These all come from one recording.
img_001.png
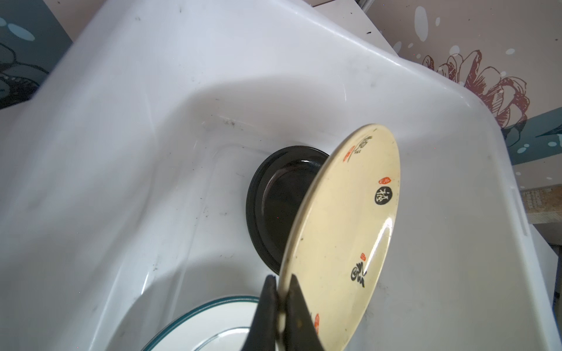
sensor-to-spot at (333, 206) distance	0.129 metres
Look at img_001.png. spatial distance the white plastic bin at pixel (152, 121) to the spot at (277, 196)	0.141 metres
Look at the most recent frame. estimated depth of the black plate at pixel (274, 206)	0.228 metres
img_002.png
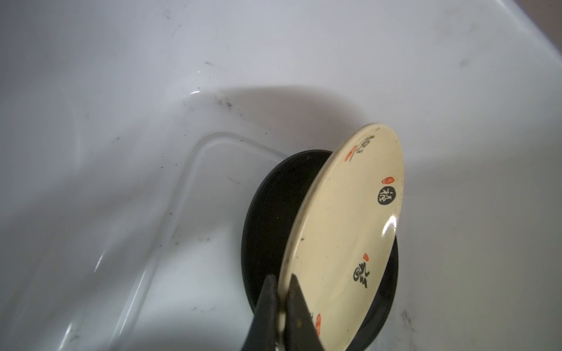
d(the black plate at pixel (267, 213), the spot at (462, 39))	0.145 metres
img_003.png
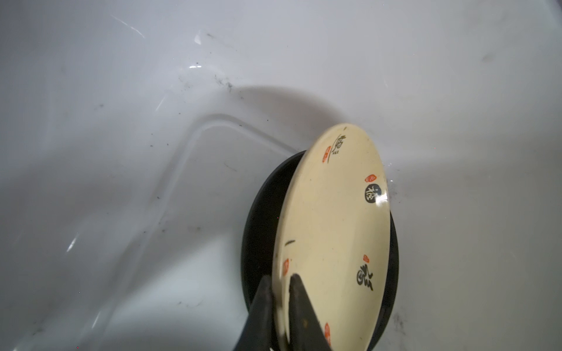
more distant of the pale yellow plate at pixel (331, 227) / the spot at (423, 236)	the spot at (423, 236)
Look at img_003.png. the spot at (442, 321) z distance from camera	0.166 metres
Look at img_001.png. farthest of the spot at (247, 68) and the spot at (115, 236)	the spot at (247, 68)
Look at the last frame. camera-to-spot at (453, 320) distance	0.161 metres
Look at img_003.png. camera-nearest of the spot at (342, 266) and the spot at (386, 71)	the spot at (386, 71)
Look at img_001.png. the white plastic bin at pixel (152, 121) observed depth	0.141 metres
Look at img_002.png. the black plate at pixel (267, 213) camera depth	0.137 metres
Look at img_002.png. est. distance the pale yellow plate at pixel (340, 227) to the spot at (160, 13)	0.160 metres
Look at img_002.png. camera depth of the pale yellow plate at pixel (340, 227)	0.140 metres
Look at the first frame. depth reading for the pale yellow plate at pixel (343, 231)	0.149 metres
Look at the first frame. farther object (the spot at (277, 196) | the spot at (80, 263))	the spot at (277, 196)
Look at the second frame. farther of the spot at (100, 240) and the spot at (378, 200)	the spot at (378, 200)
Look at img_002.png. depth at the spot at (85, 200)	0.100 metres
